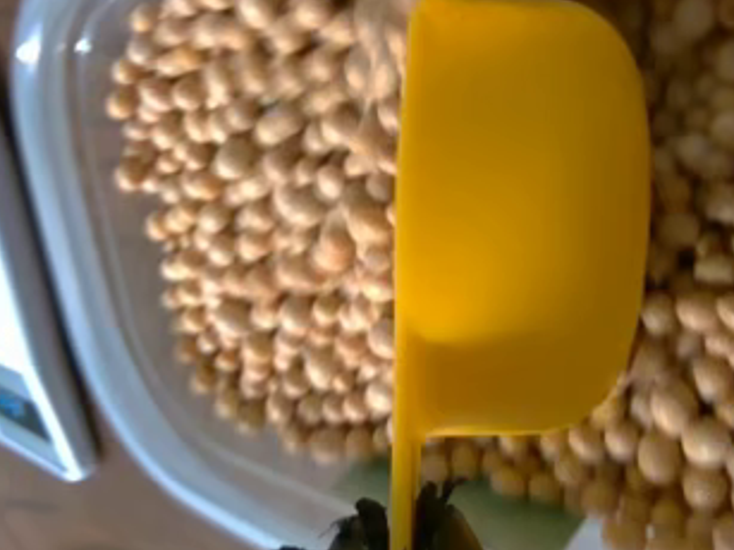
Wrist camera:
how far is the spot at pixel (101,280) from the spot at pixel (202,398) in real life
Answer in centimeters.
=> About 3.4 cm apart.
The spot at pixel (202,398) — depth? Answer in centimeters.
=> I'd say 17.5 cm.
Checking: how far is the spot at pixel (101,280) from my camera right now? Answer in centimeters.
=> I'd say 17.1 cm.
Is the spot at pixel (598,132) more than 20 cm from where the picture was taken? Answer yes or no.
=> No
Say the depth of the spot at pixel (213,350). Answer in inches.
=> It's about 6.9 in away.
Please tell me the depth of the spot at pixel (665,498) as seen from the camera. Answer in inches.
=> Close to 4.7 in.
